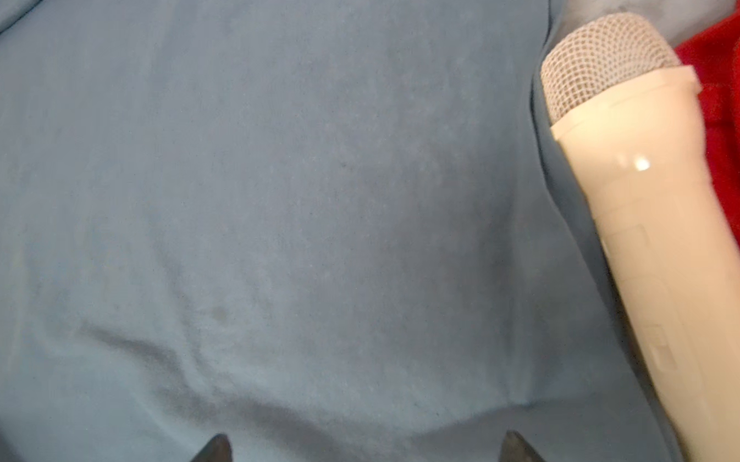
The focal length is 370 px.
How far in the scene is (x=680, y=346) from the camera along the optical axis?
0.115 m

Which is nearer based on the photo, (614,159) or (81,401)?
(614,159)

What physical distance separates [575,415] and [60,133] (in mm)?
392

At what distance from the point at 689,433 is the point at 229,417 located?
197mm

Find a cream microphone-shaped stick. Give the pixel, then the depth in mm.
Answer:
[646, 257], 120 mm

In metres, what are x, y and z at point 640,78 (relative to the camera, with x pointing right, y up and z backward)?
(0.084, 0.044, -0.117)

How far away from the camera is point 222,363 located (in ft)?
0.669

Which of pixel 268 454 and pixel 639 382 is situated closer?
pixel 639 382

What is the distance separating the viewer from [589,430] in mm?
143

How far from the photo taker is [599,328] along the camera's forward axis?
14.9cm

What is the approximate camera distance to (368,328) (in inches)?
7.11

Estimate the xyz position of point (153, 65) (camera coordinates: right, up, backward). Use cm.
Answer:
(-15.9, 11.3, -27.4)

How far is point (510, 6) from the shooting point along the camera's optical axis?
18.9 cm

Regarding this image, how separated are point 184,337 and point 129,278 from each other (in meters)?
0.061

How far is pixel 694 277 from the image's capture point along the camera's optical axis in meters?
0.112

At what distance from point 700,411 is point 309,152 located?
19.2 centimetres

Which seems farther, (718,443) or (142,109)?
(142,109)

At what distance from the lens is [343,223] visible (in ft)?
0.643
